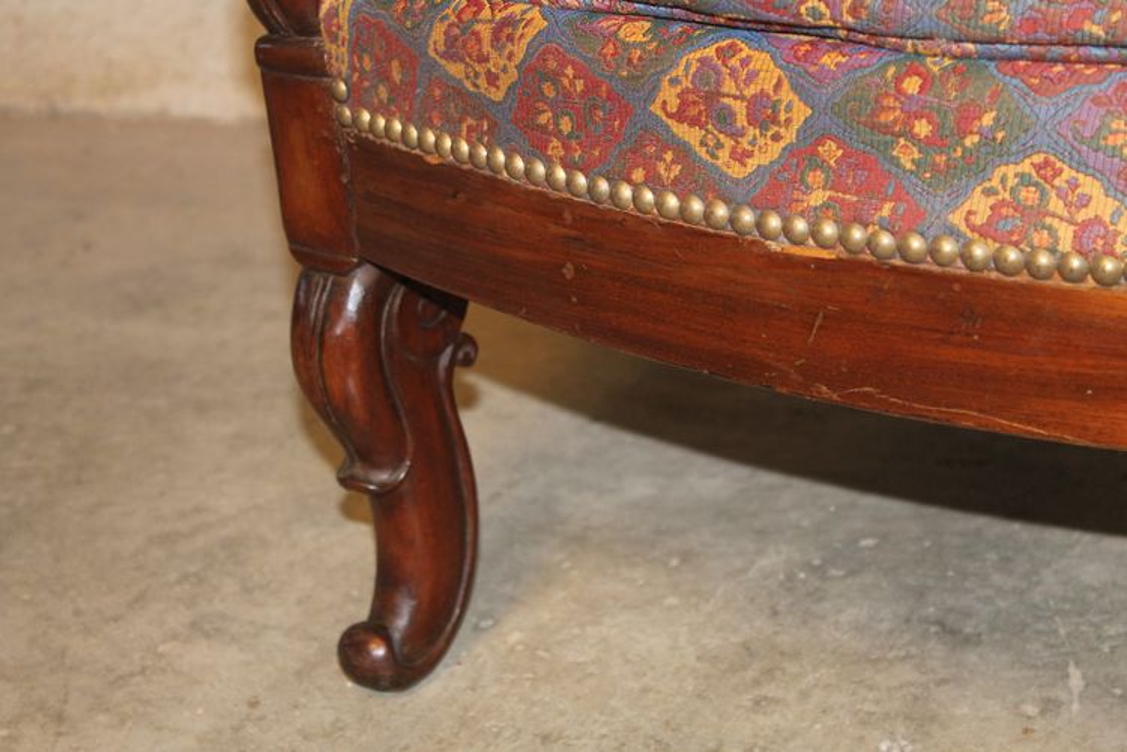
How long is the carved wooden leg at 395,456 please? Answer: Probably 18.7 centimetres.
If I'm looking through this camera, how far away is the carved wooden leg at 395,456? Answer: Approximately 103.0 centimetres.
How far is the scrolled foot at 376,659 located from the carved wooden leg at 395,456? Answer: 9.3 centimetres
